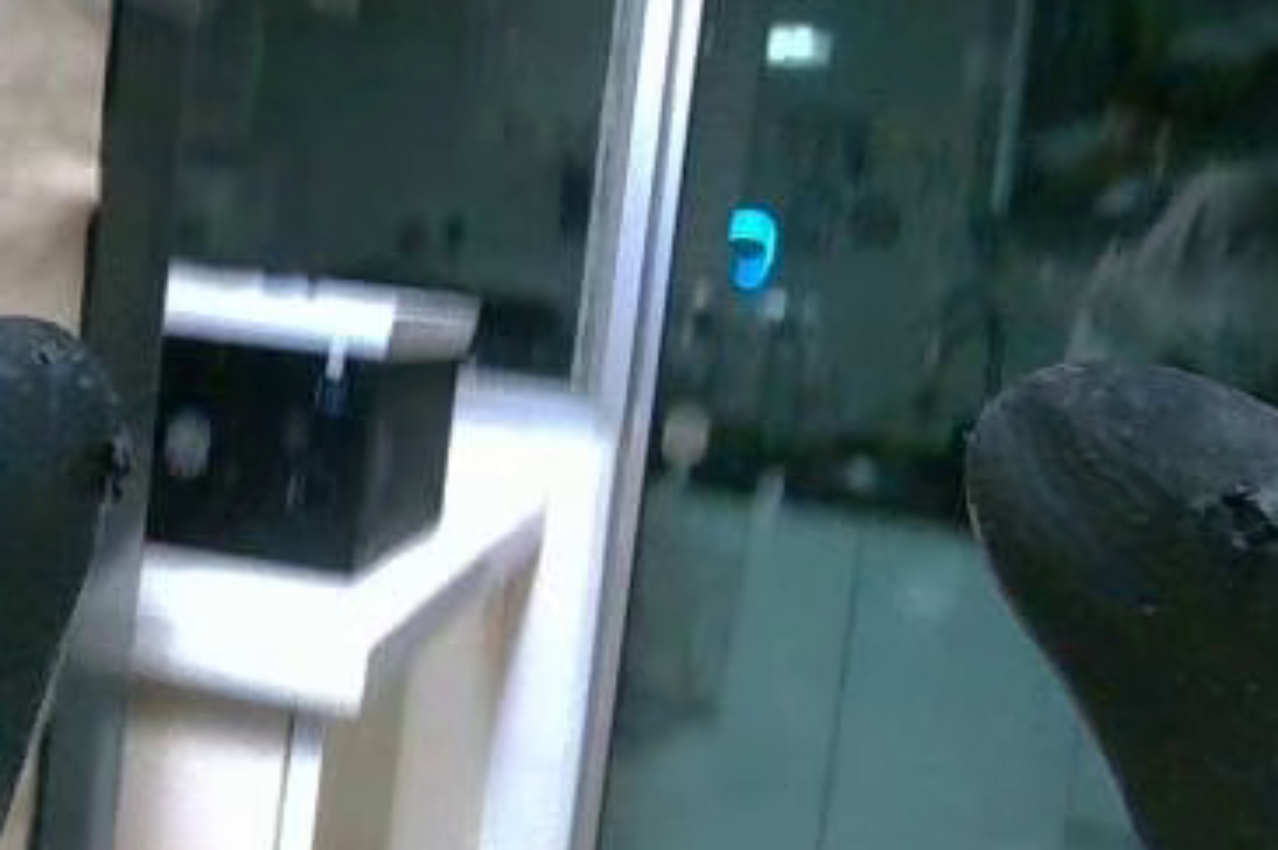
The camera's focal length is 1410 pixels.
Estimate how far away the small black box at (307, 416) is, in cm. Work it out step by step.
Physical size ≈ 15.8 cm
Edges: (288, 561), (325, 280)
Size in the image = √((325 − 288)² + (561 − 280)²) = 283 px
Distance = focal length × physical size ÷ size in the image = 1410 × 15.8 ÷ 283 = 78.7 cm
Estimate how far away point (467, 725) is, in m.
1.00
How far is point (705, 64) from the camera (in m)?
1.23
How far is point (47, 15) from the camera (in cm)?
45.7
